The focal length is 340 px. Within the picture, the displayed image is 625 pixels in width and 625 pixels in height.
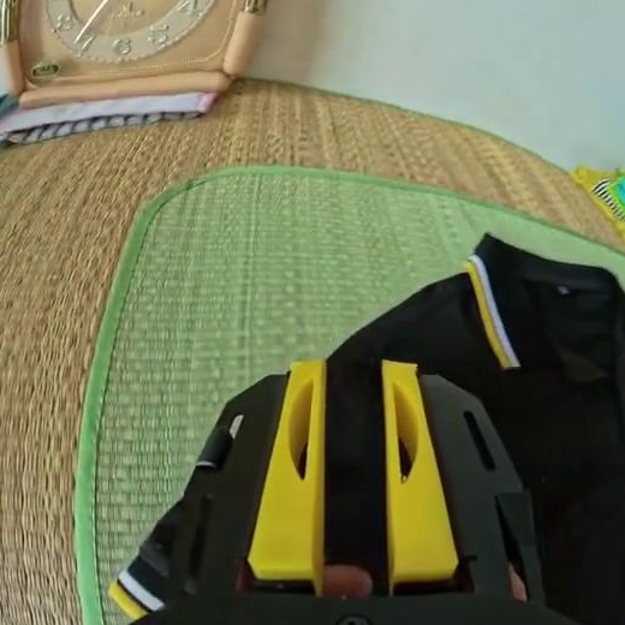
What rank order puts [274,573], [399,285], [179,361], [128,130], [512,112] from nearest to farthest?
[274,573]
[179,361]
[399,285]
[128,130]
[512,112]

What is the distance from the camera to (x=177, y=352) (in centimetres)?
25.5

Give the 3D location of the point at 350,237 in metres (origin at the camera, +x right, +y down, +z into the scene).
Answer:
(0.039, -0.082, 0.363)

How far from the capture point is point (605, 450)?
9.69 inches

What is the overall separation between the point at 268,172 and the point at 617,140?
0.95 m

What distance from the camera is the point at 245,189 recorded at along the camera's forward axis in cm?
38.2

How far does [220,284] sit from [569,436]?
0.36 metres

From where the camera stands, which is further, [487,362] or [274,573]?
[487,362]

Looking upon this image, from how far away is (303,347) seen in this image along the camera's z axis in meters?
0.27

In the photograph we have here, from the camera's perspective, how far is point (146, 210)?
13.24 inches

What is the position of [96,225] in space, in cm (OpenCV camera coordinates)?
(-22.8, -9.9, 32.1)

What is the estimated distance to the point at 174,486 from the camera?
19.9cm

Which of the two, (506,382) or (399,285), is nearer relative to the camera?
(506,382)

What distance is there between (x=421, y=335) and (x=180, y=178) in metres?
0.33

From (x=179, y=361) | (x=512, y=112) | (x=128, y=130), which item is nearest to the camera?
(x=179, y=361)

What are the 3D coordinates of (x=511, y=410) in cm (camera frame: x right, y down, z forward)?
(17.3, 8.1, 25.2)

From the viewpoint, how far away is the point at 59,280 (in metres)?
0.28

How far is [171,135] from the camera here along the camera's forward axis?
0.44 meters

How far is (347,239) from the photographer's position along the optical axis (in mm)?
360

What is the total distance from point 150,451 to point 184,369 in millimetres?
66

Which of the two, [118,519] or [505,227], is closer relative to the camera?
[118,519]

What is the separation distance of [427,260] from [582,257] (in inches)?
14.49

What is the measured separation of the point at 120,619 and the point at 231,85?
2.465 feet
